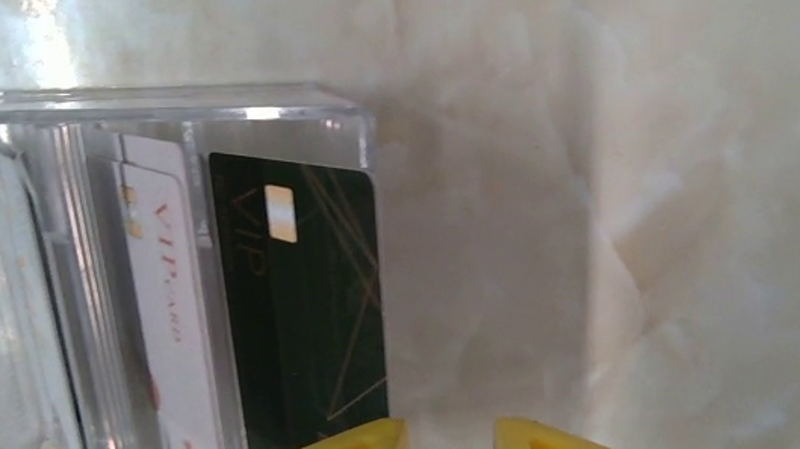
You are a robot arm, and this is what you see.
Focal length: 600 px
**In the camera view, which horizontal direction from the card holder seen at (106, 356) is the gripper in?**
Right

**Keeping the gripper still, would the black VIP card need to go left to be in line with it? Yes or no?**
No

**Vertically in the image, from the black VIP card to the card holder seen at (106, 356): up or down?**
Down

